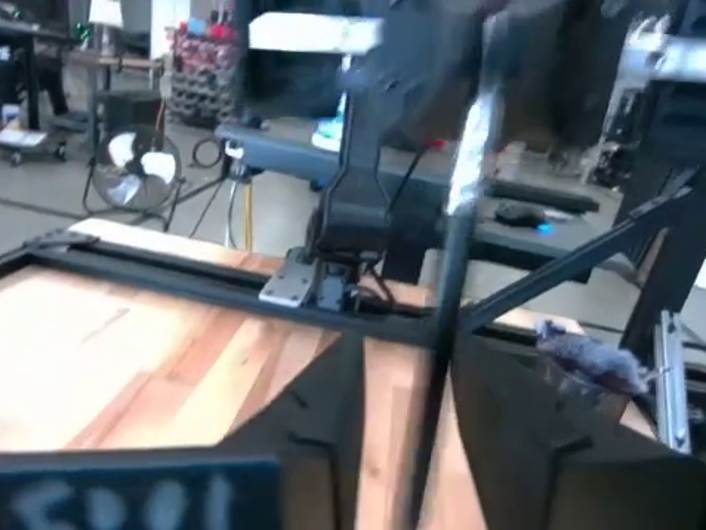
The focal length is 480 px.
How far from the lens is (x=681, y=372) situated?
1.581 ft

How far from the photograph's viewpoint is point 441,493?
360mm

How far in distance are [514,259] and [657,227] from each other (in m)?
0.355

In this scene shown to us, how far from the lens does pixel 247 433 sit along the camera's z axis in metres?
0.063

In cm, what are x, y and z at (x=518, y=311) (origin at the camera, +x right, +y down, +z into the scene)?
(23.7, 6.7, 67.4)

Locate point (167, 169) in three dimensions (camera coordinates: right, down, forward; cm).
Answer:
(-114.9, -59.4, 302.0)

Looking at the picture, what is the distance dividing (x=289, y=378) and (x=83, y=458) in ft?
1.439

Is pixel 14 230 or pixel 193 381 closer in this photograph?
pixel 193 381

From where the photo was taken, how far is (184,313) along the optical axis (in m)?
0.540

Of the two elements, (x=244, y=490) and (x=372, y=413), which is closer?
(x=244, y=490)

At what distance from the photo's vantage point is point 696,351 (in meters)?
0.627

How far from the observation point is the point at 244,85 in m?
0.180

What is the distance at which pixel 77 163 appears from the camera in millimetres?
3835

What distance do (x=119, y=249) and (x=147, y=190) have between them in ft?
8.538

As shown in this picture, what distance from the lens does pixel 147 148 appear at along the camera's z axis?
3015mm

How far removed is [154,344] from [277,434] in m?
0.459

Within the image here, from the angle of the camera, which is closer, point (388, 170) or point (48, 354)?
point (48, 354)

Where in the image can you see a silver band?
(468, 139)
